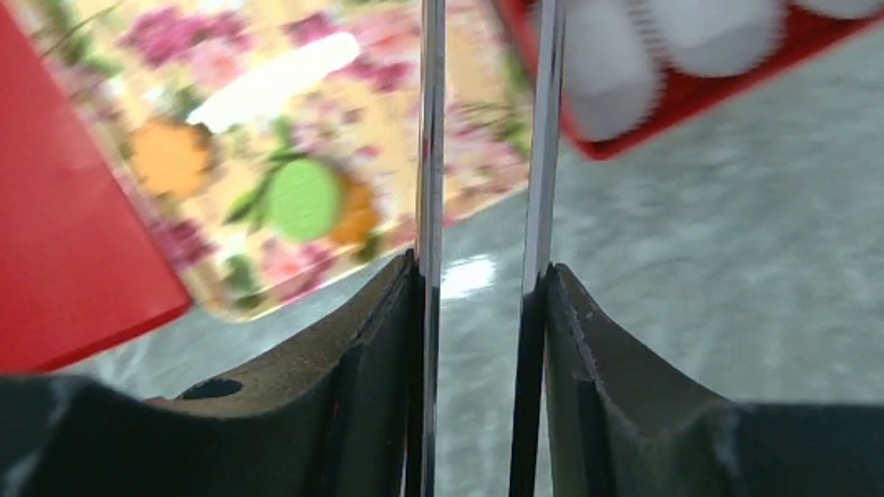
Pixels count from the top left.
**Please say whether the green cookie at (305, 196) appears left or right of the orange cookie at (169, 149) in the photo.**
right

**how far and which way, in camera directions (left/right, up/down, forward/back), is the orange cookie at (169, 149) from the tray at (235, 55)? Use centimeters. Count right and up and forward as positive.**
-3.4, -5.1, -0.4

**Is the orange cookie at (169, 149) narrow enough for the robot's fingers, which open to 10 centimetres? Write 1 for yes and 0 for no.**
1

**Does the tray at (235, 55) need to move down or up in the image so that it reaches the green cookie at (305, 196)?**
down

